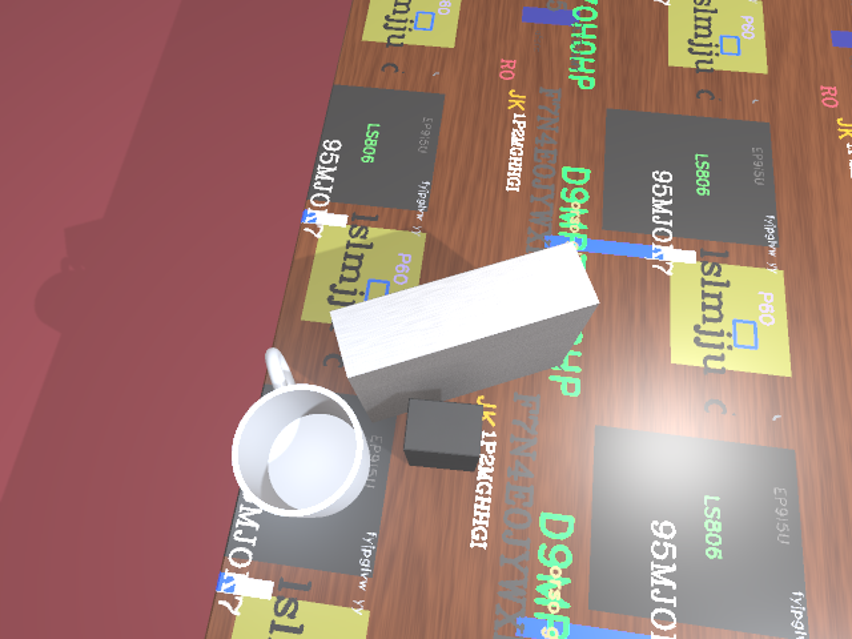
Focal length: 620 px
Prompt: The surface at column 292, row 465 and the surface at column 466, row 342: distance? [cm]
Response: 18.5 cm.

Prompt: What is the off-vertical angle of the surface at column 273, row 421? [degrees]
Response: 3°.

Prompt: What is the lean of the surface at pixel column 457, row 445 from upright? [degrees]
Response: 90°.

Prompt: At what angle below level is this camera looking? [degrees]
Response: 69°.

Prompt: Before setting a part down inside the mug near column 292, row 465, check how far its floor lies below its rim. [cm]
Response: 6.4 cm.

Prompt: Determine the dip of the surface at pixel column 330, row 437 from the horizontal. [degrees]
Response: 0°.

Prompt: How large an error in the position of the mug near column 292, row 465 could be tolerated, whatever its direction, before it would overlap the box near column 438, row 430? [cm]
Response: 2.7 cm.

